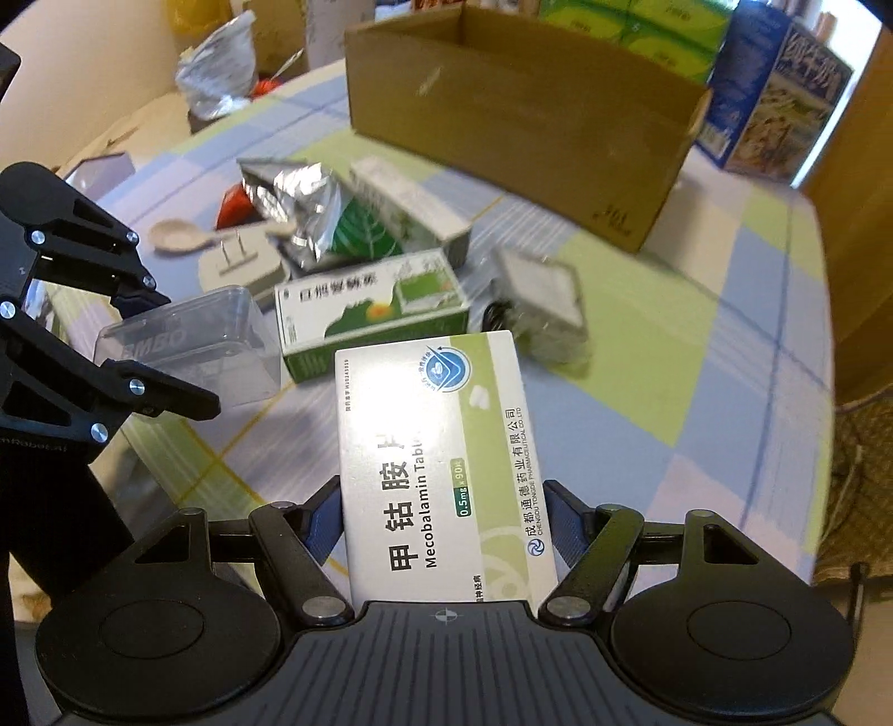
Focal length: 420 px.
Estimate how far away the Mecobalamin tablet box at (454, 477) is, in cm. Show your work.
Physical size ≈ 5.7 cm
Opposite edges: (341, 489), (538, 469)
Size in pixels = sqrt((538 - 341)^2 + (489 - 469)^2) = 198 px
Distance from the camera = focal length * physical size / size in pixels = 420 * 5.7 / 198 = 12.1 cm
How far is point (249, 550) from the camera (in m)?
0.080
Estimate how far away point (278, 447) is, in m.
0.222
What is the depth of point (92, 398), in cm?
8.7
